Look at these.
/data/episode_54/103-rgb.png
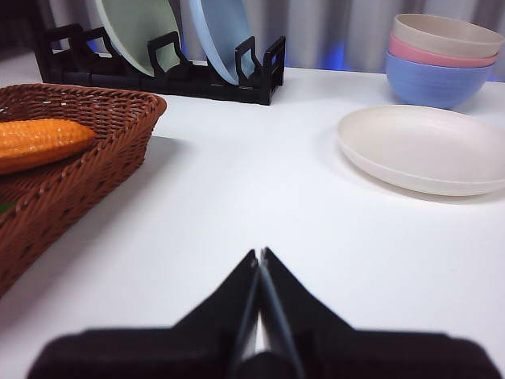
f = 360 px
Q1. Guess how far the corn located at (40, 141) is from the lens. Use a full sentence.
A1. Along the camera's viewing axis, the corn located at (40, 141) is 0.345 meters out.

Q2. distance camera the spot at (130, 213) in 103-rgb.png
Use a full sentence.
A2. Seen from the camera, the spot at (130, 213) in 103-rgb.png lies at a depth of 0.334 meters.

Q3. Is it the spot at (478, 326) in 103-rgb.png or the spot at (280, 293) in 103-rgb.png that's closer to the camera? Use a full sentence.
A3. From the camera's viewpoint, the closer of the spot at (478, 326) in 103-rgb.png and the spot at (280, 293) in 103-rgb.png is the spot at (280, 293) in 103-rgb.png.

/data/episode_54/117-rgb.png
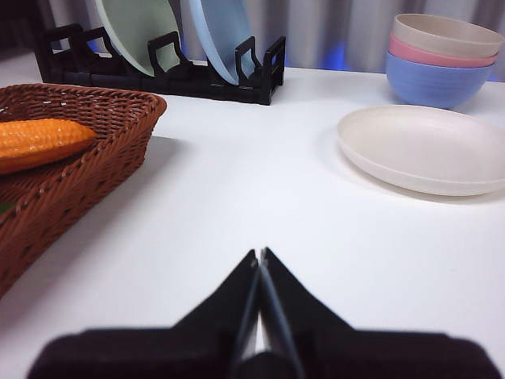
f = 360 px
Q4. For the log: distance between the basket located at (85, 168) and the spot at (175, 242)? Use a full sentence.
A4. The distance from the basket located at (85, 168) to the spot at (175, 242) is 0.089 meters.

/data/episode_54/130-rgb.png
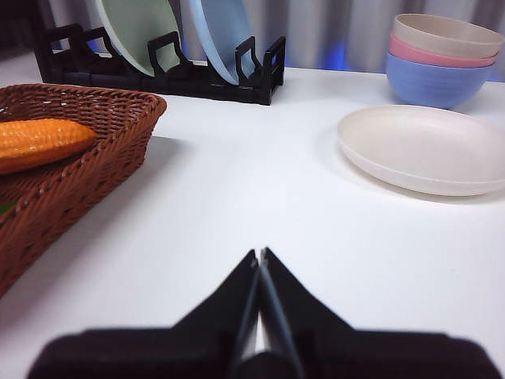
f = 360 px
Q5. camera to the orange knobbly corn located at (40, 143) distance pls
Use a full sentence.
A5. The estimated depth of the orange knobbly corn located at (40, 143) from the camera is 0.344 meters.

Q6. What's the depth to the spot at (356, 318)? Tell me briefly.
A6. The spot at (356, 318) is at a depth of 0.240 meters.

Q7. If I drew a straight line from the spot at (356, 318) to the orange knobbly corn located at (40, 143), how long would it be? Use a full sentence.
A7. Taking depth into account, the spot at (356, 318) and the orange knobbly corn located at (40, 143) are 0.313 meters apart.

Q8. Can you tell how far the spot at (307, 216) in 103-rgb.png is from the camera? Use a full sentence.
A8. The estimated depth of the spot at (307, 216) in 103-rgb.png from the camera is 0.333 meters.

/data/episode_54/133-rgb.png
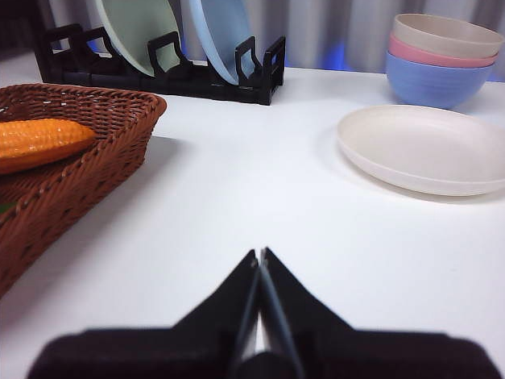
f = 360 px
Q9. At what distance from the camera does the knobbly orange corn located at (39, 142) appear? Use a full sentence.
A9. The distance from the camera to the knobbly orange corn located at (39, 142) is 0.344 meters.

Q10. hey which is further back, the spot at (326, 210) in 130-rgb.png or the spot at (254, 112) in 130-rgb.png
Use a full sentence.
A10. Checking the spot at (326, 210) in 130-rgb.png against the spot at (254, 112) in 130-rgb.png, the farther from the camera turns out to be the spot at (254, 112) in 130-rgb.png.

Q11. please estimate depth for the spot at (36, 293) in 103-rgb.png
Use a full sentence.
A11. The spot at (36, 293) in 103-rgb.png is at a depth of 0.255 meters.

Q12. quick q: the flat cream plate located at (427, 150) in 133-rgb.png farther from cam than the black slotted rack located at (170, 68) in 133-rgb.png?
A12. no

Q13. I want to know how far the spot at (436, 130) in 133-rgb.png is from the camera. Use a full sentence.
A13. The spot at (436, 130) in 133-rgb.png has a depth from the camera of 0.467 meters.

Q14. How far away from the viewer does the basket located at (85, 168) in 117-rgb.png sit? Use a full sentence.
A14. The estimated depth of the basket located at (85, 168) in 117-rgb.png from the camera is 0.275 meters.

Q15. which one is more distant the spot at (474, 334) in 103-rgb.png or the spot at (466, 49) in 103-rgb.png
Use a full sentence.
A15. Seen from the camera, of the spot at (474, 334) in 103-rgb.png and the spot at (466, 49) in 103-rgb.png the further one is the spot at (466, 49) in 103-rgb.png.

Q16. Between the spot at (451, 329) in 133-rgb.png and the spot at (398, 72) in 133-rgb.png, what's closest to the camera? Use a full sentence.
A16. Of the spot at (451, 329) in 133-rgb.png and the spot at (398, 72) in 133-rgb.png, the shallower in depth is the spot at (451, 329) in 133-rgb.png.

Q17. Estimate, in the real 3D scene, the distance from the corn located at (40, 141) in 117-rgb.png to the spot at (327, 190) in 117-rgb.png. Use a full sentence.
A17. The corn located at (40, 141) in 117-rgb.png and the spot at (327, 190) in 117-rgb.png are 0.280 meters apart.

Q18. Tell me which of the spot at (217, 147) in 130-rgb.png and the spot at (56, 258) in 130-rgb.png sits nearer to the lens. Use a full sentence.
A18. Comparing how far the spot at (217, 147) in 130-rgb.png and the spot at (56, 258) in 130-rgb.png are from the camera, the nearer is the spot at (56, 258) in 130-rgb.png.

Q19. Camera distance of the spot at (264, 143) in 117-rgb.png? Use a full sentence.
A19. The spot at (264, 143) in 117-rgb.png has a depth from the camera of 0.464 meters.

